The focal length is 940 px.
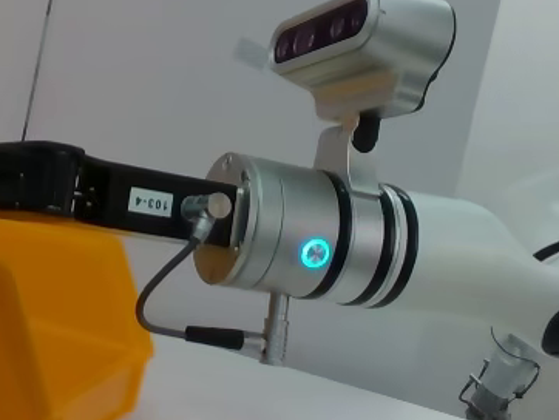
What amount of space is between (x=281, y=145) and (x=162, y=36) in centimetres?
14.4

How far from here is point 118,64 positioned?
837mm

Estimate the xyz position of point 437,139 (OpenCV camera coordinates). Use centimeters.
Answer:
(13.5, -6.0, 80.7)

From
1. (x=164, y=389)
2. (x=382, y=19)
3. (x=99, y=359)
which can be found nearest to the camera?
(x=382, y=19)

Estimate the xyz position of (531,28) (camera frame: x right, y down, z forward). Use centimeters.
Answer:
(61.6, -44.5, 232.6)

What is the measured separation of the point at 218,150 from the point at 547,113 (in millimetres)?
1669

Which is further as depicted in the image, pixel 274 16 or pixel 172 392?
pixel 274 16

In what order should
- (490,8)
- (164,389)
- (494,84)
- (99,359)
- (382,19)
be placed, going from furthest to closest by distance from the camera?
(494,84)
(490,8)
(164,389)
(99,359)
(382,19)

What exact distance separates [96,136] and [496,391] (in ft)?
4.492

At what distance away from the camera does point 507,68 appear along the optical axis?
2.343 meters

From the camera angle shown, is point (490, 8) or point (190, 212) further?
point (490, 8)

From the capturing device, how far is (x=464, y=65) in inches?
31.54

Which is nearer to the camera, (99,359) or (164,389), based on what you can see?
(99,359)

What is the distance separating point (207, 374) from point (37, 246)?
233 mm

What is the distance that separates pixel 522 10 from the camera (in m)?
2.329

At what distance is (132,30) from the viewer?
83.3cm

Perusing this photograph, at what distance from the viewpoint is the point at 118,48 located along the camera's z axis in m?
0.835

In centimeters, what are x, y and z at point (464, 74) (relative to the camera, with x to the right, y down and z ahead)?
(15.6, -11.5, 80.2)

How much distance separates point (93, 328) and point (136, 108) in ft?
1.081

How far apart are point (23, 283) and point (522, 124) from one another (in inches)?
77.01

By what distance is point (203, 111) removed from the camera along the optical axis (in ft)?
2.727

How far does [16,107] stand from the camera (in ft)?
2.760

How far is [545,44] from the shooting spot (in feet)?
7.620
